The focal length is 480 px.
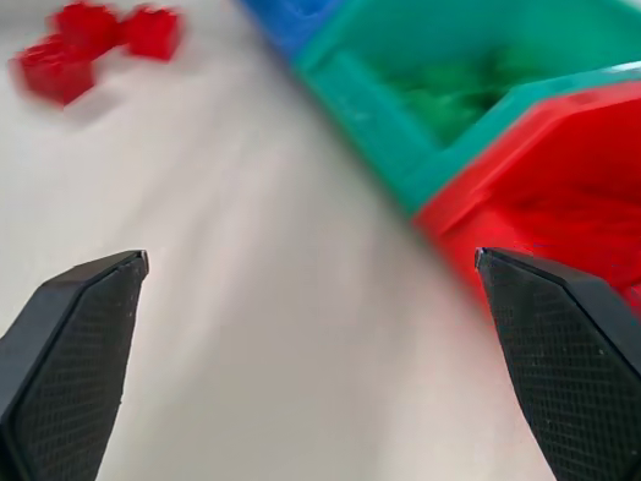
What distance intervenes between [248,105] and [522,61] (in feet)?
0.596

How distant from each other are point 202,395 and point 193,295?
0.045 metres

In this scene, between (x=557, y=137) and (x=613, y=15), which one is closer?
(x=557, y=137)

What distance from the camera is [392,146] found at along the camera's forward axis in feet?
0.777

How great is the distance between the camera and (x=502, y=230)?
196 millimetres

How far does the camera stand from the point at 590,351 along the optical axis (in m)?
0.070

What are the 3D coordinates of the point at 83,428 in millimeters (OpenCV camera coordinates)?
(-35, 28, 69)

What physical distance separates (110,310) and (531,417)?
0.075 m

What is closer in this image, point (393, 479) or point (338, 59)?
point (393, 479)

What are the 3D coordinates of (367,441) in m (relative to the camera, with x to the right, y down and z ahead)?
(0.017, 0.072, 0.176)

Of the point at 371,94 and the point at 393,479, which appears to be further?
the point at 371,94

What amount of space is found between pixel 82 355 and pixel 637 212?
0.685 feet

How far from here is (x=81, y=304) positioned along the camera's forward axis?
69 mm

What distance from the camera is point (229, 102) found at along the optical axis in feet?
0.986

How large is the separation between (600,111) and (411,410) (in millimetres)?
142

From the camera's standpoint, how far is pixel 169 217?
23.2 centimetres

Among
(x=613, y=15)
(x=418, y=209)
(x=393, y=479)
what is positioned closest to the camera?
(x=393, y=479)

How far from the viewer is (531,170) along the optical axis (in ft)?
0.672

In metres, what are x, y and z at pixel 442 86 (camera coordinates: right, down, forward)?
(0.073, -0.094, 0.294)

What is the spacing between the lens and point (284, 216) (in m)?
0.243

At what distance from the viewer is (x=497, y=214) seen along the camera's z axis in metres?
0.198

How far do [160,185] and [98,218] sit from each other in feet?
0.117

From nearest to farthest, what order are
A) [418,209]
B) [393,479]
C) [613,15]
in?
[393,479] → [418,209] → [613,15]
